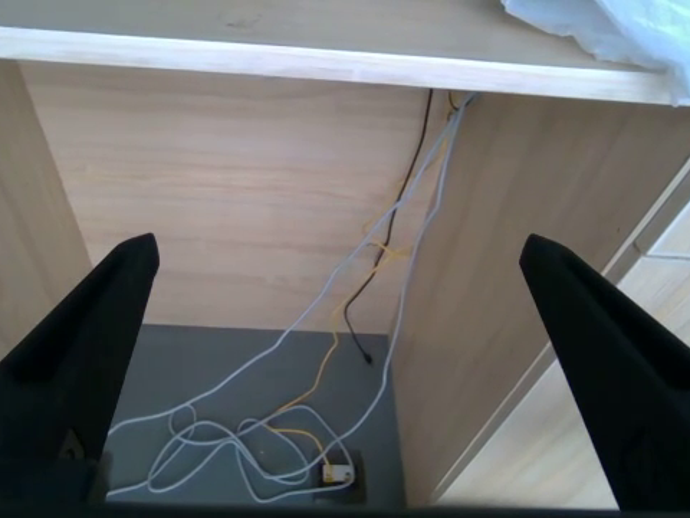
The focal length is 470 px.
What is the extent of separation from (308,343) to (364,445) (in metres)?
0.257

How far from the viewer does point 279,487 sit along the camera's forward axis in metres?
0.906

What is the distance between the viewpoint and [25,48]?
25.0 cm

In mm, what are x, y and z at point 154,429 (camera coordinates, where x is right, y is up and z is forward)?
(-392, -353, 952)

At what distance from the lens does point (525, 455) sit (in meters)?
0.636

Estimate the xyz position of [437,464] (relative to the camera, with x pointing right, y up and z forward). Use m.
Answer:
(0.149, -0.331, 0.773)

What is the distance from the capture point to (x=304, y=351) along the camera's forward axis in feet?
3.571

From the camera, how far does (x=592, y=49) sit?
280 millimetres

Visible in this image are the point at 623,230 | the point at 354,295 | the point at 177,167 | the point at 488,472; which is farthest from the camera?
the point at 354,295

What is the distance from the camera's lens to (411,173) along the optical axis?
0.831 metres

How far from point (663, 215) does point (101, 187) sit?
0.803 metres

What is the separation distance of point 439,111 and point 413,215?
20.4 centimetres

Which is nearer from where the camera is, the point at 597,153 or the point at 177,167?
the point at 597,153

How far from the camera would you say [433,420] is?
0.805m

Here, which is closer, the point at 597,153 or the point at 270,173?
the point at 597,153

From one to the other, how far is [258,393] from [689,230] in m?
0.851

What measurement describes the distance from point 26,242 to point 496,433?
0.731 m

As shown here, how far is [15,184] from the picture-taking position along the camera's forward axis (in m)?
0.671

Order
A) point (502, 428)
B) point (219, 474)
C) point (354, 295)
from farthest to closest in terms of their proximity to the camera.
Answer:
point (354, 295)
point (219, 474)
point (502, 428)

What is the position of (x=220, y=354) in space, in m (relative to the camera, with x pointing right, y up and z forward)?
(-0.281, -0.221, 1.066)

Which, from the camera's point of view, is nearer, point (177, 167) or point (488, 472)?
point (488, 472)

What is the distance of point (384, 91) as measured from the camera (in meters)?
0.733

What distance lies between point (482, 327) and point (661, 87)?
0.410 metres
